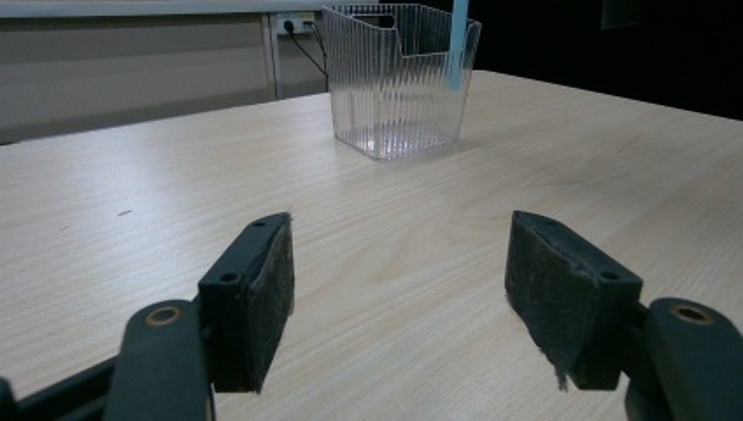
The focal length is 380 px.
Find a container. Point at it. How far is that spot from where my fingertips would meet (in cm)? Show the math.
Where the fingertips would meet: at (404, 235), depth ≈ 11.4 cm
Container: at (398, 79), depth ≈ 29.6 cm
Forward = object depth - fingertip depth = 29.6 - 11.4 = 18.2 cm
Right of the fingertips ≈ 1.1 cm
Down from the fingertips ≈ -10.9 cm
Total distance = sqrt(forward^2 + right^2 + down^2) = sqrt(18.2^2 + 1.1^2 + (-10.9)^2) = 21.2 cm
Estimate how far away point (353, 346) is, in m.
0.162
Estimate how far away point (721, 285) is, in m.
0.201
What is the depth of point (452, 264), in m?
0.211
